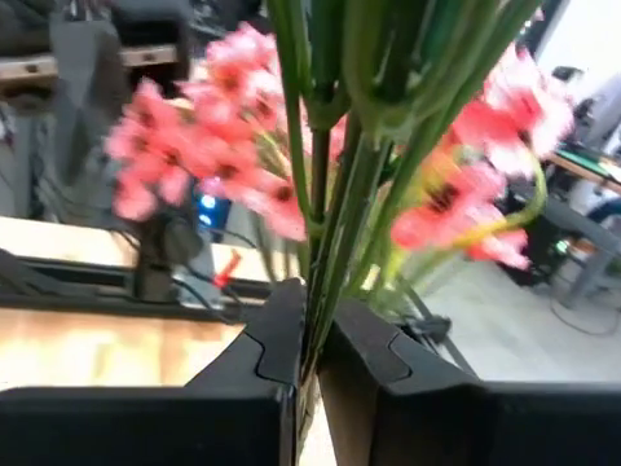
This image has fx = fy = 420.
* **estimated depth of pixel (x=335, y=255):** 0.08m.
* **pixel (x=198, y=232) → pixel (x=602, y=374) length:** 2.50m.
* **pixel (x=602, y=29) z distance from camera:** 3.70m.
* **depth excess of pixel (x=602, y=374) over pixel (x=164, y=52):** 2.04m.
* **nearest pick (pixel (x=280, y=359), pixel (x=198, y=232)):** Pixel (x=280, y=359).
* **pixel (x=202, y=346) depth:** 0.48m.
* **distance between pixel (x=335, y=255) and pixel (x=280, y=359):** 0.02m.
